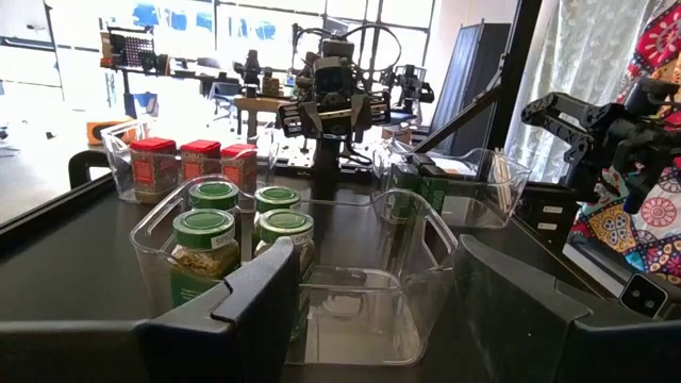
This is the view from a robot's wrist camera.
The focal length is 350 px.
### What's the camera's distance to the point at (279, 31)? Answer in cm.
315.3 cm

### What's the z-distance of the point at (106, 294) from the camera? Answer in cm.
29.4 cm

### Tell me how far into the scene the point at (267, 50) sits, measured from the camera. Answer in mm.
3203 mm

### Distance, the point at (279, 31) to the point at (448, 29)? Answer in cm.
162.6 cm

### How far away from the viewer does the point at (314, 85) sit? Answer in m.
0.503 m

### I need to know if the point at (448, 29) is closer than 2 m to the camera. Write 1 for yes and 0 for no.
0

